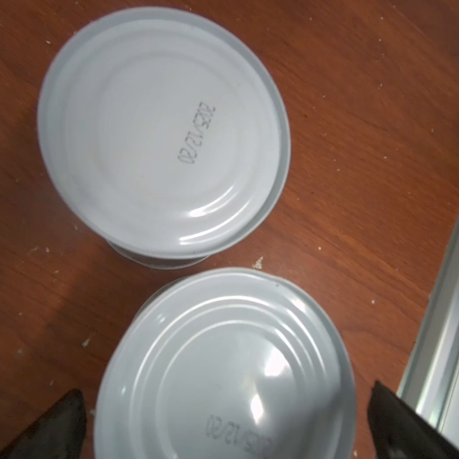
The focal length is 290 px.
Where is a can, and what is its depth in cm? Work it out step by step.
Position in the image: (163, 125)
Edge pixels: (77, 215), (249, 49)
Size in the image = sqrt((249 - 77)^2 + (215 - 49)^2) = 239 px
Physical size ≈ 7.5 cm
Distance from the camera = focal length * physical size / size in the image = 290 * 7.5 / 239 = 9.1 cm
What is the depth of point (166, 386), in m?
0.08
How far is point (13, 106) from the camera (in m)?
0.14
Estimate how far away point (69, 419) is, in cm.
8.2
